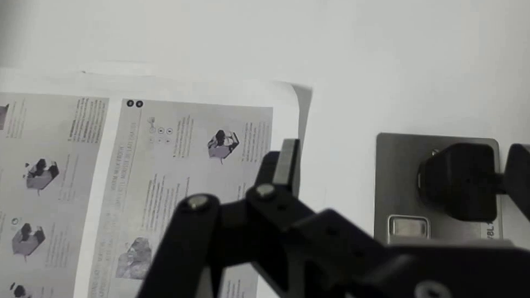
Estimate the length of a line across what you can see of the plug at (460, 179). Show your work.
Actual size ≈ 4.9 cm
Opposite edges: (458, 220), (463, 143)
Size in the image = sqrt((463 - 458)^2 + (220 - 143)^2) = 77 px
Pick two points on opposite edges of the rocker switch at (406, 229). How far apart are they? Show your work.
Actual size ≈ 2.8 cm
Opposite edges: (387, 229), (428, 229)
Size in the image = 428 - 387 = 41 px
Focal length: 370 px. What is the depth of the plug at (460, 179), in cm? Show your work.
Distance from the camera = focal length * actual size / size in the image = 370 * 4.9 / 77 = 23.5 cm
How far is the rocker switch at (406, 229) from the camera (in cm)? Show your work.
Distance from the camera = focal length * actual size / size in the image = 370 * 2.8 / 41 = 25.3 cm
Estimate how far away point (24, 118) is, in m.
0.28
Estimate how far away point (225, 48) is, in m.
0.29
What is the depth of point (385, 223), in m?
0.26
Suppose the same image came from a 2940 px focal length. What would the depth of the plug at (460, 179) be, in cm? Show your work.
Distance from the camera = focal length * actual size / size in the image = 2940 * 4.9 / 77 = 187.1 cm
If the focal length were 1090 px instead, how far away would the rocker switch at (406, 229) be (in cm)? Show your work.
Distance from the camera = focal length * actual size / size in the image = 1090 * 2.8 / 41 = 74.4 cm
